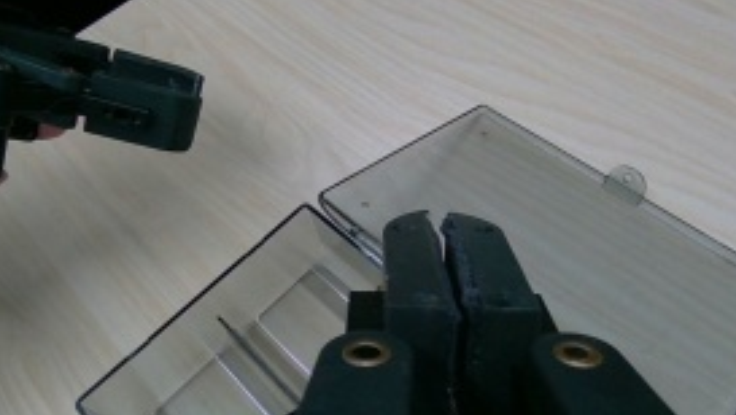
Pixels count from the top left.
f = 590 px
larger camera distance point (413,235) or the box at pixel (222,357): box at pixel (222,357)
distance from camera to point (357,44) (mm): 383
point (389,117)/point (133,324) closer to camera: point (133,324)
